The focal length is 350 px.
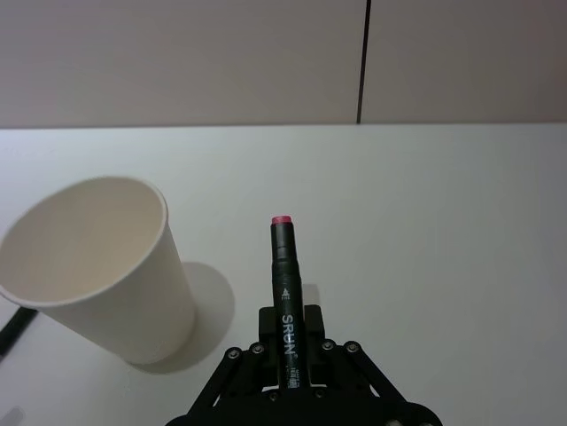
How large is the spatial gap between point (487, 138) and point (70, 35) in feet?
1.520

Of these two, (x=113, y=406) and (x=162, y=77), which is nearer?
(x=113, y=406)

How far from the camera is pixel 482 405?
0.718 ft

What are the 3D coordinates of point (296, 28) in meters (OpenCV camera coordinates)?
(0.015, -0.184, 0.346)

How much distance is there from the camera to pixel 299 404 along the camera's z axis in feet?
0.376

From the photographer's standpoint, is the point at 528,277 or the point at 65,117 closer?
the point at 528,277

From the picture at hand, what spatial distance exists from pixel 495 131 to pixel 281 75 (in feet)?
0.800

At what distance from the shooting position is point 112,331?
19.2 cm

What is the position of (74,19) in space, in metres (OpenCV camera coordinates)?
(-0.214, -0.201, 0.358)

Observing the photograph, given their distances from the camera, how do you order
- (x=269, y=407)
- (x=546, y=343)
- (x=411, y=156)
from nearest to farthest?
1. (x=269, y=407)
2. (x=546, y=343)
3. (x=411, y=156)

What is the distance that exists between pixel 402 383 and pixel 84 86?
0.454 m

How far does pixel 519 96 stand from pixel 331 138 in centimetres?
20.7

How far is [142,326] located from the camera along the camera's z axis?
0.203 meters

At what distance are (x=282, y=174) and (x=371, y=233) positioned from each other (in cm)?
11.4

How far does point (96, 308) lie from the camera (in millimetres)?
167

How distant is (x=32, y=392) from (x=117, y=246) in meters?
0.123

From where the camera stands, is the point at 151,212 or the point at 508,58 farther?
the point at 508,58

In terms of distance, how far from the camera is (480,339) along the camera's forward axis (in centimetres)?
24.5

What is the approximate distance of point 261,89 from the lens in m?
0.399

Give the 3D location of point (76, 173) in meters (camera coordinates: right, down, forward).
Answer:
(-0.233, -0.045, 0.395)

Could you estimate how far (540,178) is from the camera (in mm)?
333

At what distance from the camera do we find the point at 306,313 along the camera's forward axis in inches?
6.57

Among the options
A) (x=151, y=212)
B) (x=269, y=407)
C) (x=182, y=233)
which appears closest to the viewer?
(x=269, y=407)
